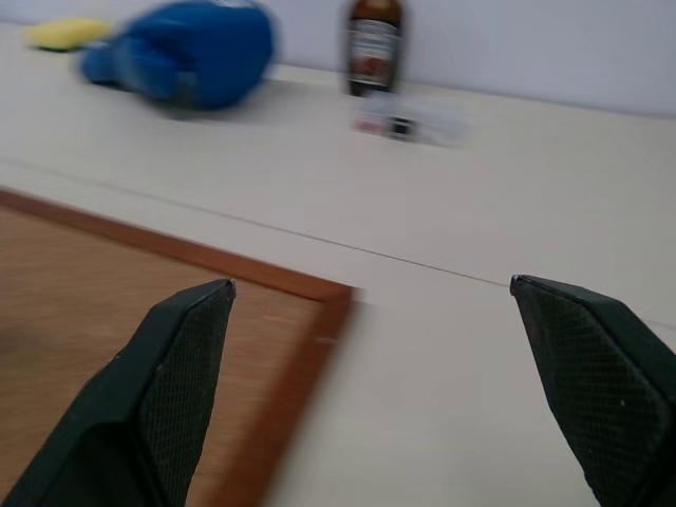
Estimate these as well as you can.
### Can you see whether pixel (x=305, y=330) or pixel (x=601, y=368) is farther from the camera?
pixel (x=305, y=330)

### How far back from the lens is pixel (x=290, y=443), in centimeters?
17.1

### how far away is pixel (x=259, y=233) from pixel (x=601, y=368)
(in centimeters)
24.4

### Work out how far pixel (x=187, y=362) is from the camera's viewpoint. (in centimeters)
7.2

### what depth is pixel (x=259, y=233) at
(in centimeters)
29.1

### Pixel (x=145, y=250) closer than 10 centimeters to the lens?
no

